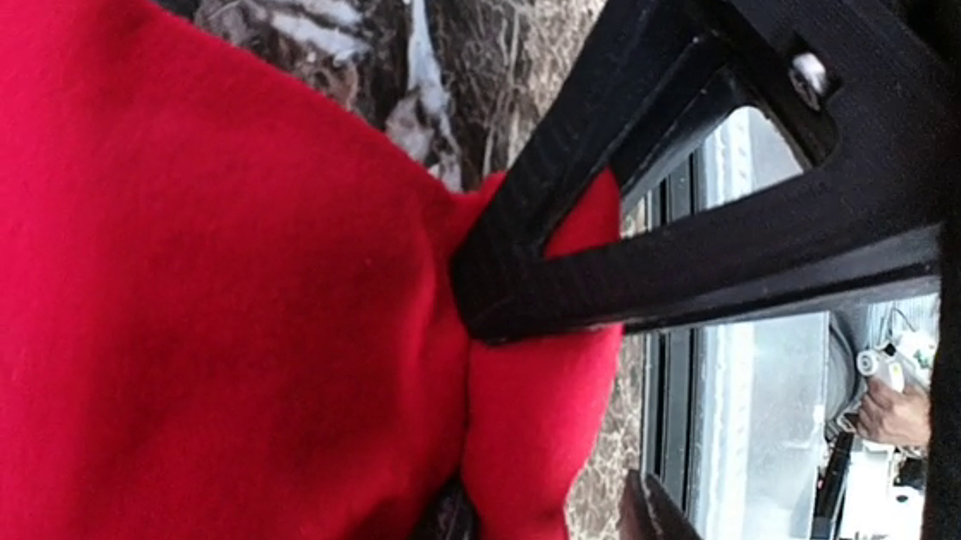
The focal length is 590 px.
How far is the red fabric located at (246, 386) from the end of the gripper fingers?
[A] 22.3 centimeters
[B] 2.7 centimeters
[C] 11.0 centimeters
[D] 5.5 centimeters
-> D
